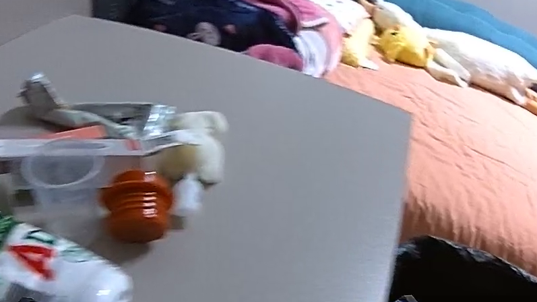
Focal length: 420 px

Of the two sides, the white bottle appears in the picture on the left.
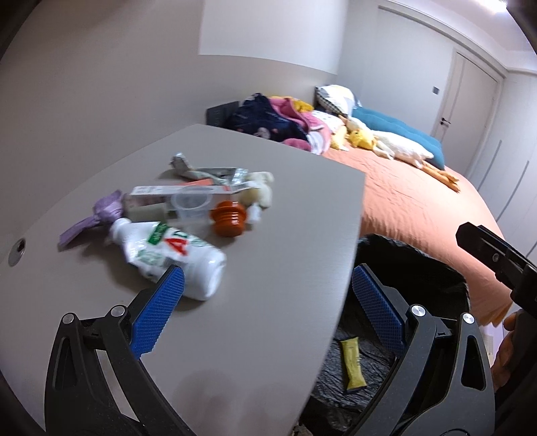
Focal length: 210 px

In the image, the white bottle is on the left.
